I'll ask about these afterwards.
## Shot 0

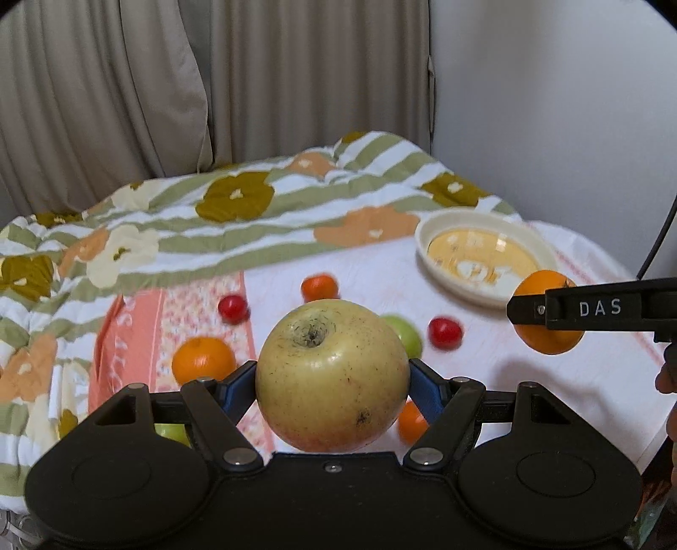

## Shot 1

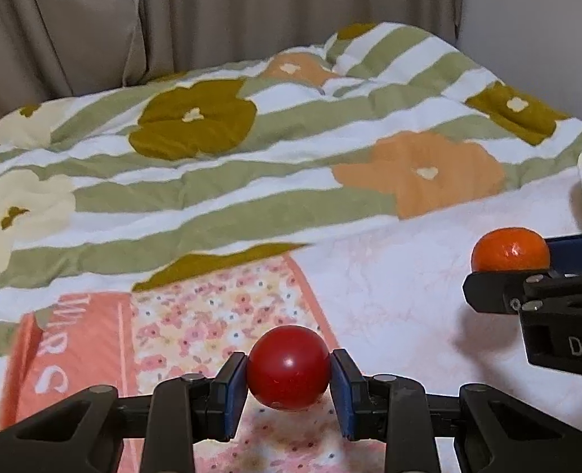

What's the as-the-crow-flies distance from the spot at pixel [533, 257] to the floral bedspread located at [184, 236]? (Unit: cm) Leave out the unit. 48.7
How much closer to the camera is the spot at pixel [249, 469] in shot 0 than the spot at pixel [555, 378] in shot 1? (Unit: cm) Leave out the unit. 12.4
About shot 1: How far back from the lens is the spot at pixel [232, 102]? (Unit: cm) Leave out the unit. 78.9
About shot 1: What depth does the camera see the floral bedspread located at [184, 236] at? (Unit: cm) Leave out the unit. 57.8
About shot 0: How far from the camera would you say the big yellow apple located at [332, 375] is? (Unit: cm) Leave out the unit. 10.8
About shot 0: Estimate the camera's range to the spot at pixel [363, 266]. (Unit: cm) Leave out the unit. 38.6
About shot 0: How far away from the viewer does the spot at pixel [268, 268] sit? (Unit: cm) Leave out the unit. 40.1
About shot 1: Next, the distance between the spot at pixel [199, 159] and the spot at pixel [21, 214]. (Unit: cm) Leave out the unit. 34.1
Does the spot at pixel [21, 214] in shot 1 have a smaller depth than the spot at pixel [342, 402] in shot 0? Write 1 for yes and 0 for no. 0
